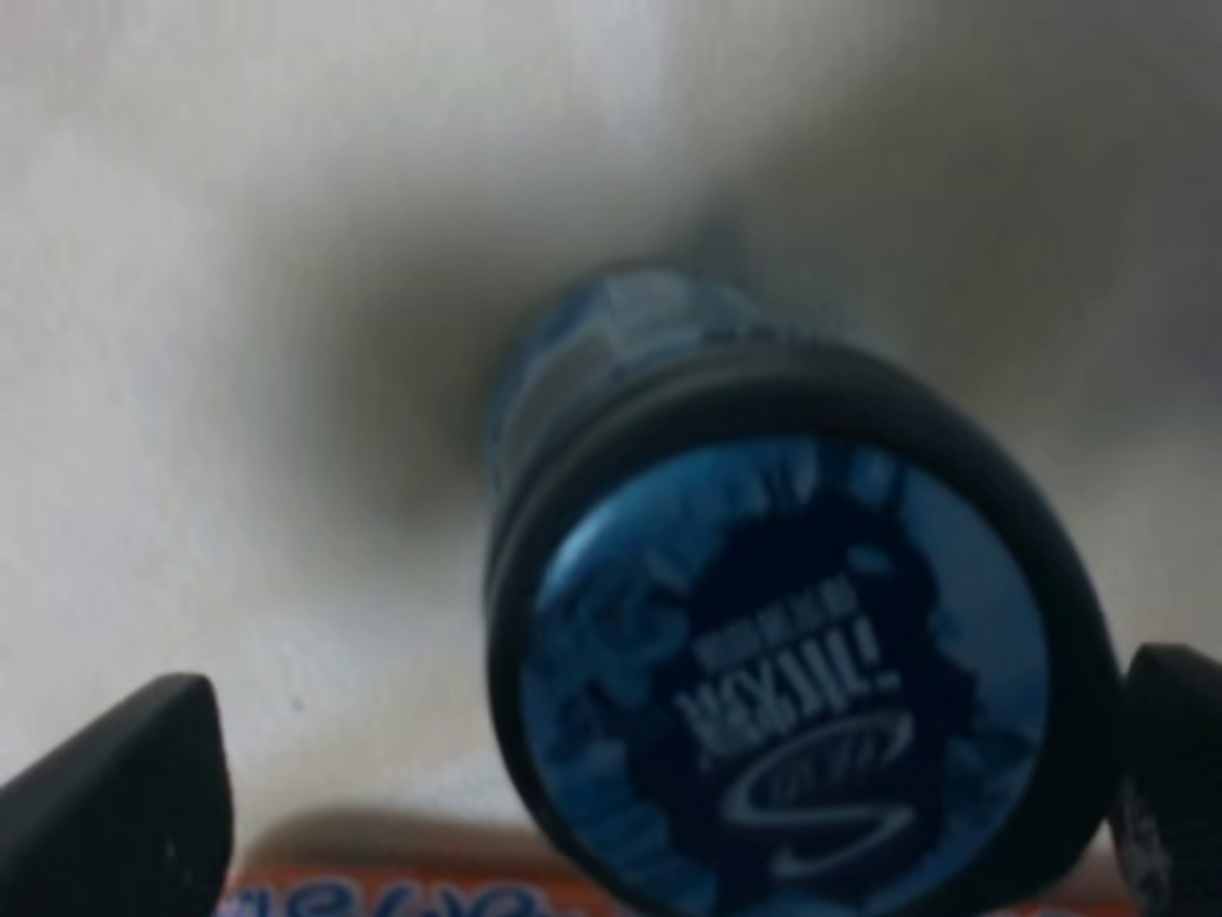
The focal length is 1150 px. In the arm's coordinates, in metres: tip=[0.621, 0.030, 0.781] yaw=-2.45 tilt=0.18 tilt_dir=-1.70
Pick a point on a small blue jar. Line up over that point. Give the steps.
Small blue jar: at (793, 669)
Going straight down, the gripper lands at: (598, 579)
Gap right in the image ≈ 0.006 m
Gap up in the image ≈ 0.024 m (measured in the arm's xy plane; from this camera angle, the point appears below the landing spot)
Image right, in the arm's axes = (cos(yaw), sin(yaw)) = (cos(-2.45), sin(-2.45)) = (-0.770, -0.638)
Image up, in the arm's axes = (-sin(yaw), cos(yaw)) = (0.638, -0.770)
Move = gap right × image right + gap up × image up = 0.006 × (-0.770, -0.638) + 0.024 × (0.638, -0.770) = (0.011, -0.022) m
Target = tip + move = (0.621, 0.030) + (0.011, -0.022) = (0.632, 0.008) m
Length of the move = √(0.011² + (-0.022)²) = 0.025 m
Lined up to begin with (within 0.02 m)? 0.025 ≥ 0.02, so no
